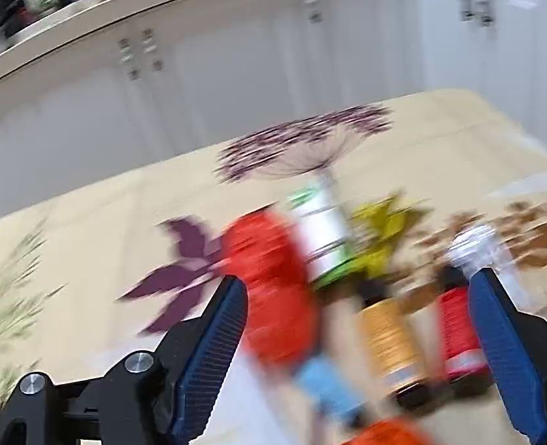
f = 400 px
**Question:** How far from the red can seen at (x=457, y=329) is pixel (x=401, y=404)?
**Answer:** About 4.4 cm

**Question:** How far from pixel (x=404, y=412) is the flowered tablecloth seen at (x=45, y=276)?
**Answer:** About 31.8 cm

**Question:** How far from the red crumpled wrapper seen at (x=273, y=297) is the orange-labelled bottle seen at (x=390, y=341)?
**Answer:** About 6.1 cm

**Question:** How far from the green-and-white carton seen at (x=323, y=237) is pixel (x=351, y=253)?
**Answer:** About 2.0 cm

